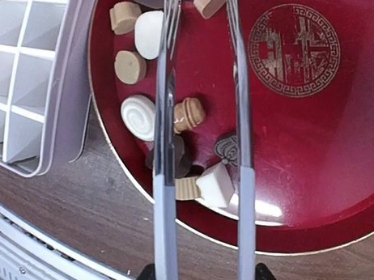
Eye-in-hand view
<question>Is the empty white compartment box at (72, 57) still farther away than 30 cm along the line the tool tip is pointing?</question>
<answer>no</answer>
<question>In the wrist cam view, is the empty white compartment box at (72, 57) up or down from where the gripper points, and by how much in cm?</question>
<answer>6.2 cm up</answer>
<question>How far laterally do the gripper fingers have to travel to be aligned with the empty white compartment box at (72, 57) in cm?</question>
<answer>9.4 cm left</answer>
